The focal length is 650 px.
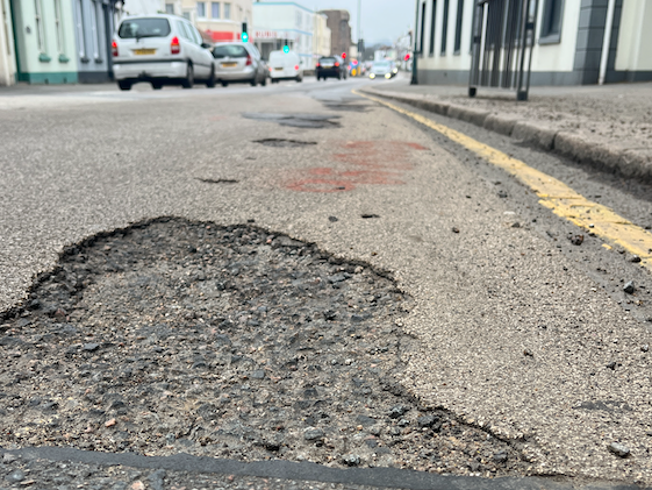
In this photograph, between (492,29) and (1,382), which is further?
(492,29)

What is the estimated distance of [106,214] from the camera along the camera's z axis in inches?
99.2

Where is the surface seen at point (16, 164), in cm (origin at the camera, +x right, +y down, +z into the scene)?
(-172, -45, 352)

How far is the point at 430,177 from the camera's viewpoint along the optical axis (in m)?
3.64

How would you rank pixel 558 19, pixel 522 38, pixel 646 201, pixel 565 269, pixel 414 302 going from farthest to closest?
1. pixel 558 19
2. pixel 522 38
3. pixel 646 201
4. pixel 565 269
5. pixel 414 302

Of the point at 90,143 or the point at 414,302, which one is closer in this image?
the point at 414,302

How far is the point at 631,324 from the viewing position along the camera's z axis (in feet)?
5.61

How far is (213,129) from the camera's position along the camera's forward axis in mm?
5767

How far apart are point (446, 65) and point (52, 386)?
24366 millimetres

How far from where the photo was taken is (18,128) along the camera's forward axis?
5.24 metres

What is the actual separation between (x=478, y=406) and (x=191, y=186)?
83.6 inches

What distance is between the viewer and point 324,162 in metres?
4.04

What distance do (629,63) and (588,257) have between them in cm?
1296

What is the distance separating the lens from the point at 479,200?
123 inches

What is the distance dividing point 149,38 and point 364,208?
14.9 m

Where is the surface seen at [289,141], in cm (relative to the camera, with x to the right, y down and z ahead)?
(-28, -81, 508)

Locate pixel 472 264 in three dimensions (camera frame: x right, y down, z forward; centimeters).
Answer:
(47, 6, 215)

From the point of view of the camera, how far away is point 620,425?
126 centimetres

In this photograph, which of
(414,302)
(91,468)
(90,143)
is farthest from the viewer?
(90,143)

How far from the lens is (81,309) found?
1.71 meters

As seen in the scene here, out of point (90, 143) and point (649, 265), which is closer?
point (649, 265)

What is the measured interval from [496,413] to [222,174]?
247 centimetres

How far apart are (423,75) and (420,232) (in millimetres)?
26531
